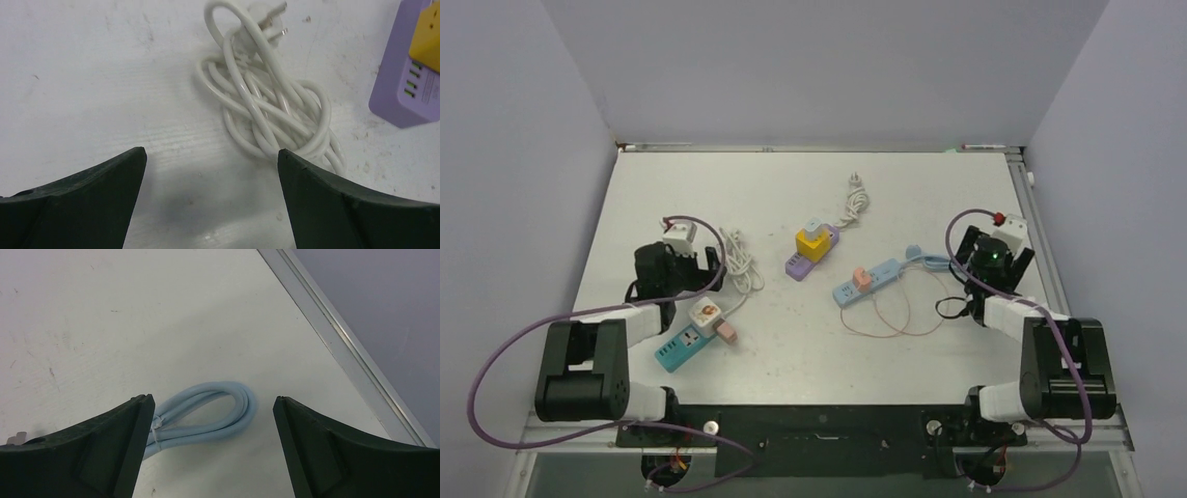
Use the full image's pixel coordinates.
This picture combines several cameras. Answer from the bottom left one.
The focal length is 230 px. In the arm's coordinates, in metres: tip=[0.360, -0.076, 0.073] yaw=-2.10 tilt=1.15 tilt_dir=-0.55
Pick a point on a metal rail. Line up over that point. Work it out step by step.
Metal rail: pixel (338, 337)
Spot straight below the gripper: (210, 411)
Error right in the picture ≈ 0.147 m
Error up in the picture ≈ 0.089 m
Picture right, in the arm's axes = (cos(yaw), sin(yaw)) = (cos(-2.10), sin(-2.10)) = (-0.505, -0.863)
Picture up, in the arm's axes = (-sin(yaw), cos(yaw)) = (0.863, -0.505)
Move = error right × picture right + error up × picture up = 0.147 × (-0.505, -0.863) + 0.089 × (0.863, -0.505) = (0.003, -0.172) m
Goal = tip + move = (0.360, -0.076) + (0.003, -0.172) = (0.363, -0.248) m
Distance to move = √(0.003² + (-0.172)²) = 0.172 m
Lined up to begin with (within 0.02 m)? 0.172 ≥ 0.02, so no
